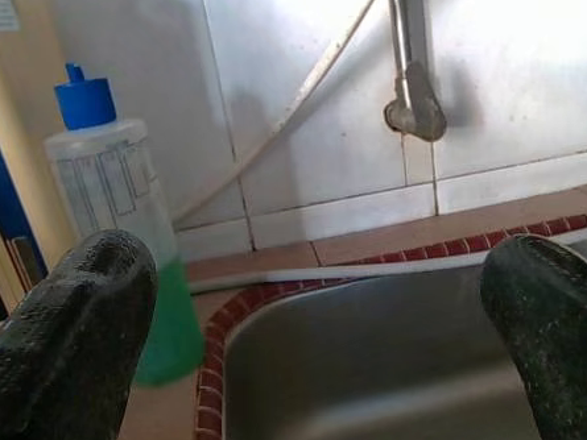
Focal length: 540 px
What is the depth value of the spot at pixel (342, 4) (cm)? The image puts the spot at pixel (342, 4) at a depth of 46.5 centimetres.
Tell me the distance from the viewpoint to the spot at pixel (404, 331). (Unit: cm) Seen from the camera, the spot at pixel (404, 331) lies at a depth of 47.5 centimetres.
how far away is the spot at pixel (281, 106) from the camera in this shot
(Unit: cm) The estimated depth of the spot at pixel (281, 106) from the camera is 48.5 centimetres.
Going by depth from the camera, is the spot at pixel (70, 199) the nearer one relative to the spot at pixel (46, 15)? yep
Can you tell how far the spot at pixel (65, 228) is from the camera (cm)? The spot at pixel (65, 228) sits 31.2 centimetres from the camera.
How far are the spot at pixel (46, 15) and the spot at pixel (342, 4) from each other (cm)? The estimated distance from the spot at pixel (342, 4) to the spot at pixel (46, 15) is 24.1 centimetres.
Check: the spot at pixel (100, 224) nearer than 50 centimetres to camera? yep
